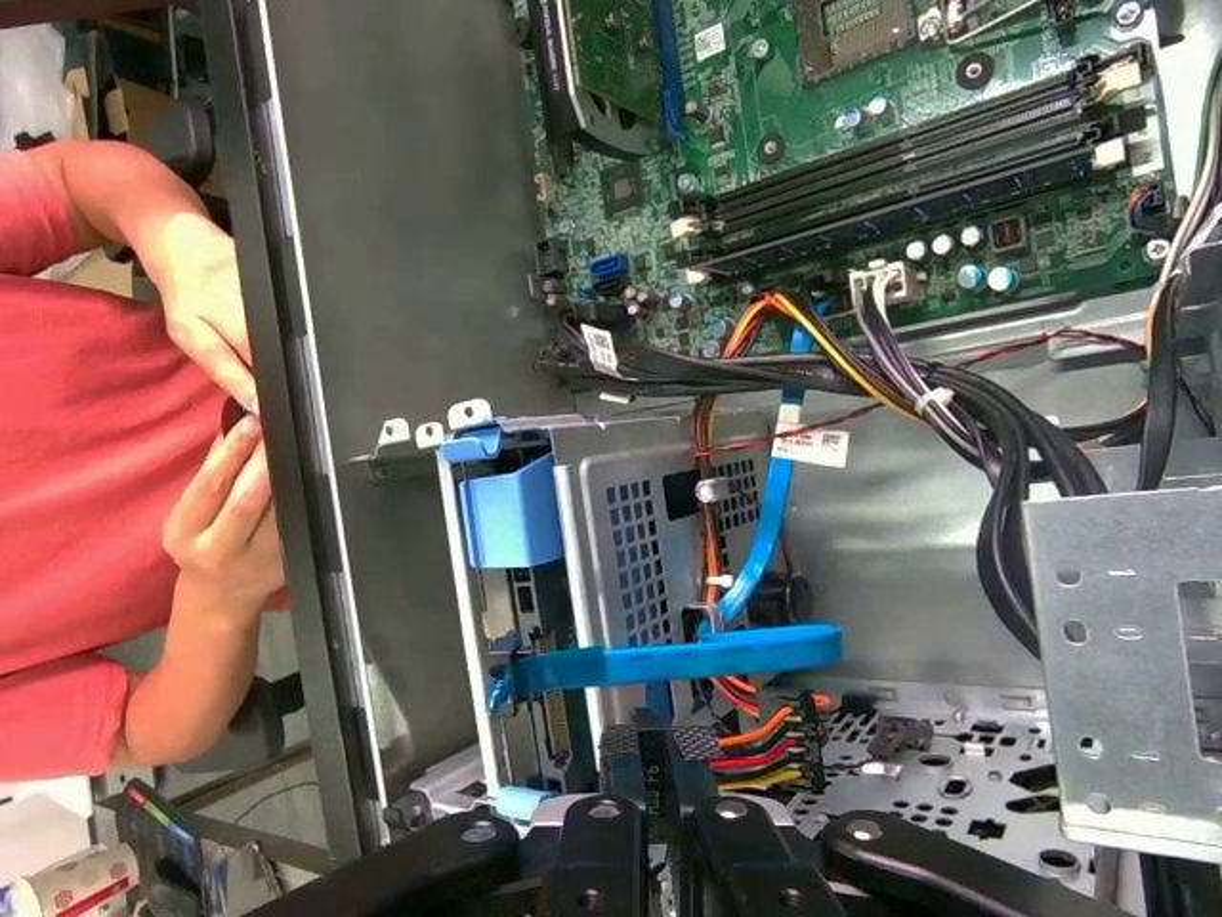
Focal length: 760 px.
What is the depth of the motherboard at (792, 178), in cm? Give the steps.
Physical span ~ 25.4 cm
Opposite edges: (535, 178), (1171, 178)
Span in the image = 1171 - 535 = 636 px
Distance from the camera = focal length * physical span / span in the image = 760 * 25.4 / 636 = 30.4 cm
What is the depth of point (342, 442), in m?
0.250
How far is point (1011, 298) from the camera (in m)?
0.258
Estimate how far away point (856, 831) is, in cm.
10.6
